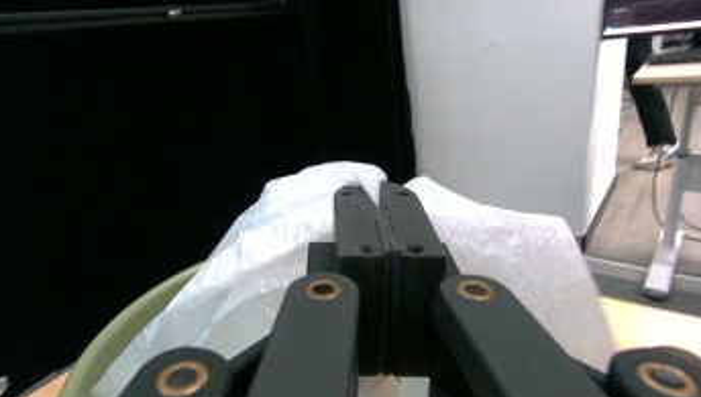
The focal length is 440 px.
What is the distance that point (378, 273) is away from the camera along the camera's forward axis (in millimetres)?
79

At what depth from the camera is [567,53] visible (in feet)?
5.258

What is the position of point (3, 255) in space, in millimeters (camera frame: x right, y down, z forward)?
(-795, 131, 977)

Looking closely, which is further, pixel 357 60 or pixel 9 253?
pixel 357 60

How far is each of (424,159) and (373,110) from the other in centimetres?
46.3

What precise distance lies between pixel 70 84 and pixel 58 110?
0.071 meters

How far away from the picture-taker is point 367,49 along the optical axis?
1.589 m

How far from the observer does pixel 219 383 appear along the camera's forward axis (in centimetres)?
5.5

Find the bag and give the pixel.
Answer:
[502,245]

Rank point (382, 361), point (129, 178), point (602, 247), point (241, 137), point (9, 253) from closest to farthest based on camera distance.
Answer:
point (382, 361), point (9, 253), point (129, 178), point (241, 137), point (602, 247)

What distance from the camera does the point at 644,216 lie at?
1.997 metres

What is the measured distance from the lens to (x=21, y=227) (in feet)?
3.276

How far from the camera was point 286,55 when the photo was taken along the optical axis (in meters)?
1.561

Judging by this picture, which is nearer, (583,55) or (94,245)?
(94,245)

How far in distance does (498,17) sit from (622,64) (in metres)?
0.696

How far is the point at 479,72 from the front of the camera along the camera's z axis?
1.783 meters

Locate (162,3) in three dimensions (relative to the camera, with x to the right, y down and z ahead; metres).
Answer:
(-0.523, -0.543, 1.197)

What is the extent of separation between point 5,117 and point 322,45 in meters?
1.022
